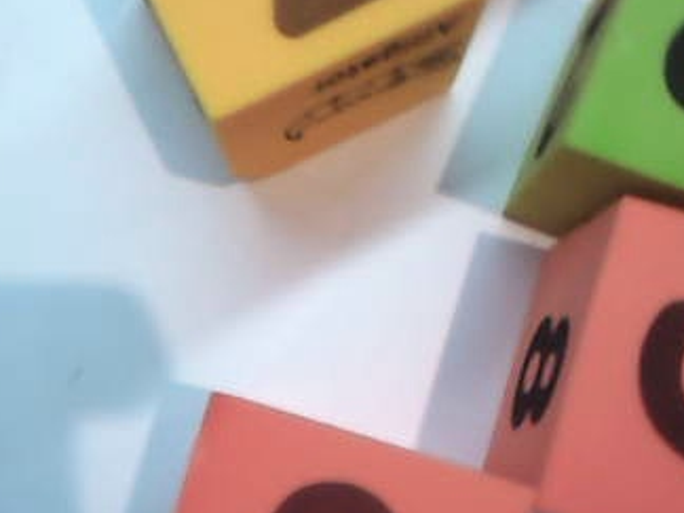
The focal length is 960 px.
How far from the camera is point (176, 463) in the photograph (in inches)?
7.42

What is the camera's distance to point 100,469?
0.19 m

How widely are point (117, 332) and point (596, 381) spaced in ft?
0.32

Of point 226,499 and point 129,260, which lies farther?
point 129,260

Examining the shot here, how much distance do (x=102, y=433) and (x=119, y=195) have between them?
49mm

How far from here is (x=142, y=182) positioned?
0.20m

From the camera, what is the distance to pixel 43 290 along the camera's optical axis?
19.3 cm

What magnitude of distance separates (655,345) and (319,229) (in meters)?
0.08

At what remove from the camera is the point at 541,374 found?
0.16m

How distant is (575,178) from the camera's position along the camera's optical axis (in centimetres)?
16.2

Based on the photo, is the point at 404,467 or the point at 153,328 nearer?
the point at 404,467

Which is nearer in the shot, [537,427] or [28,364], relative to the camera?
[537,427]

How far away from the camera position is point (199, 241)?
19.6 centimetres

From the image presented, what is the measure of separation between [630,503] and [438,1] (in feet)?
0.27

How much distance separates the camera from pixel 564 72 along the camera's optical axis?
0.636 ft

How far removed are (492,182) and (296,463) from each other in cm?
8.4

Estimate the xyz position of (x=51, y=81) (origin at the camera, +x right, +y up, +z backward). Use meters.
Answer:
(-0.061, 0.037, -0.200)

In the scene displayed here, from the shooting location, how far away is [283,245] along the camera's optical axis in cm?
19.7

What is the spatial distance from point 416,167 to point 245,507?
0.09m

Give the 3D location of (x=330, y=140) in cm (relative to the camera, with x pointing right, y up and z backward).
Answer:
(-0.2, 2.3, -19.3)

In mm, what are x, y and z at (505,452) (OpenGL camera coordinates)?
(29, -35, -172)
